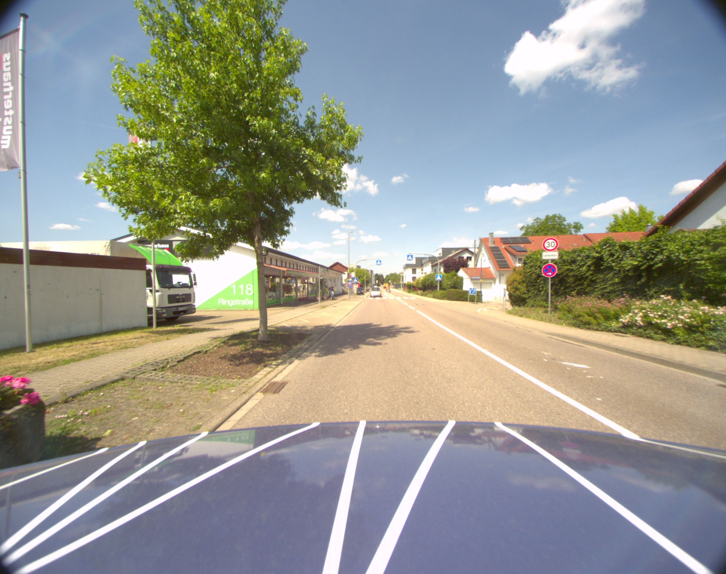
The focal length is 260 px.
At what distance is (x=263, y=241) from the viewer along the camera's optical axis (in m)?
6.61

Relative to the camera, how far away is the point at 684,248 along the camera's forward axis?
287 inches

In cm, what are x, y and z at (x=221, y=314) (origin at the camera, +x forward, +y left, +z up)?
(1619, 870, -170)

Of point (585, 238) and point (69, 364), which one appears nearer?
point (69, 364)

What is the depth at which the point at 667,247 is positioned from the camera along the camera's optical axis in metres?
7.83

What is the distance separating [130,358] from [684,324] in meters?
12.9

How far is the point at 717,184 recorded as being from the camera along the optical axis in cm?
1092

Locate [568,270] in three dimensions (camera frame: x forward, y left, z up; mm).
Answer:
(11475, -8949, 729)

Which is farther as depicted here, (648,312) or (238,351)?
(648,312)

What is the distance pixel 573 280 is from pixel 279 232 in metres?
12.2

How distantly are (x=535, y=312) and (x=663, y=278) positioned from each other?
18.1 feet

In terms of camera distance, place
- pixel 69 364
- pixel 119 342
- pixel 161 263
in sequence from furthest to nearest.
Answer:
pixel 161 263
pixel 119 342
pixel 69 364

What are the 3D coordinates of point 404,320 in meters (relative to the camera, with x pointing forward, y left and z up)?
(13.03, -2.07, -1.66)

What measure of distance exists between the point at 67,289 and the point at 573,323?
1629 centimetres

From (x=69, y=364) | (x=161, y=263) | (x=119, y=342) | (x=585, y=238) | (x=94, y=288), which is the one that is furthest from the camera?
(x=585, y=238)

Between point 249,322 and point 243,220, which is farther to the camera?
point 249,322

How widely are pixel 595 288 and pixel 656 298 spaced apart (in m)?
2.46

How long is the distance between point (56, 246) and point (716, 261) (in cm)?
2110

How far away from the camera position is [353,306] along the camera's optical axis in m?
22.7

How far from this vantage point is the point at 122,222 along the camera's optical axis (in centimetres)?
539

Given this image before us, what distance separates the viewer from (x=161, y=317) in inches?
416

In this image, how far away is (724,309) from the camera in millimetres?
6428

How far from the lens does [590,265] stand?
10424mm
